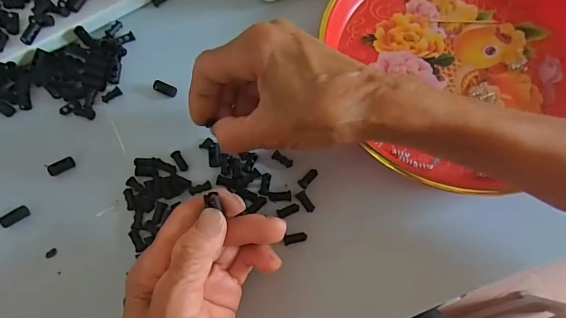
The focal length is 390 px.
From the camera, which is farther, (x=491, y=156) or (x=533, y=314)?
(x=533, y=314)

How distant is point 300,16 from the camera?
0.354 m

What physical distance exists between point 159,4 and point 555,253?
0.379m

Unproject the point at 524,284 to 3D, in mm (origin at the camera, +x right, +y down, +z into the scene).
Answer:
(602, 312, 978)

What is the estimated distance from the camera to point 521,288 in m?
0.978

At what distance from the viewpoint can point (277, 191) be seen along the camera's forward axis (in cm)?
29.7

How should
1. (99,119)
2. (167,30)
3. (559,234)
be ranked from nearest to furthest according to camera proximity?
(559,234) → (99,119) → (167,30)

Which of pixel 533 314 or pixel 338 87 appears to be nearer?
pixel 338 87

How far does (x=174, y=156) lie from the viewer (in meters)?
0.303

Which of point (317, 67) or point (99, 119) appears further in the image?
point (99, 119)

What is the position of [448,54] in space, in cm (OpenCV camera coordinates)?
(13.7, -8.7, 32.6)

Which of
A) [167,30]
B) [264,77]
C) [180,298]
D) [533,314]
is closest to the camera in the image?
[180,298]

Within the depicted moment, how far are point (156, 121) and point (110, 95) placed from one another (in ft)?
0.156

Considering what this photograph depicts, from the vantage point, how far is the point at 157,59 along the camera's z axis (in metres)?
0.341

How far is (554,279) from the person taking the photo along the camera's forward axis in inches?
37.33

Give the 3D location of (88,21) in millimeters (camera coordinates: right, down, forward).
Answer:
(-165, -117, 334)

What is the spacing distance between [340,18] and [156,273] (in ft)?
0.829

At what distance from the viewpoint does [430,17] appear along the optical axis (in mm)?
337

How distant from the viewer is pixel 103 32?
341 millimetres

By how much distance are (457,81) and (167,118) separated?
0.774 feet

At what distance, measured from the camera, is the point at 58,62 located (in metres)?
0.323

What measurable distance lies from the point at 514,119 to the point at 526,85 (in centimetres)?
14.6

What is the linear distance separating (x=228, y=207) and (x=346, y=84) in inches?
3.82
